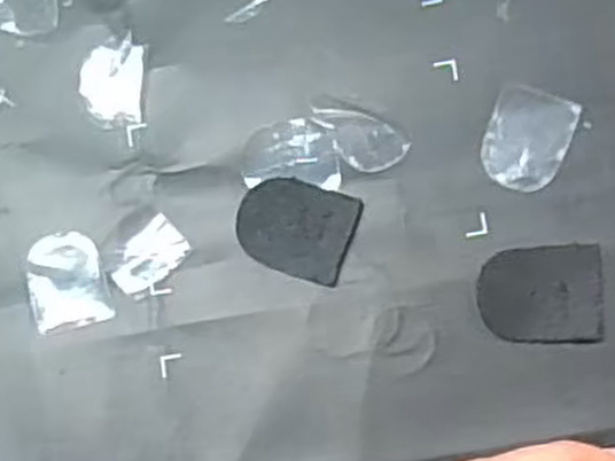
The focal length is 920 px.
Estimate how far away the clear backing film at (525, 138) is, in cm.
26.8
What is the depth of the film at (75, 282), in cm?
27.7
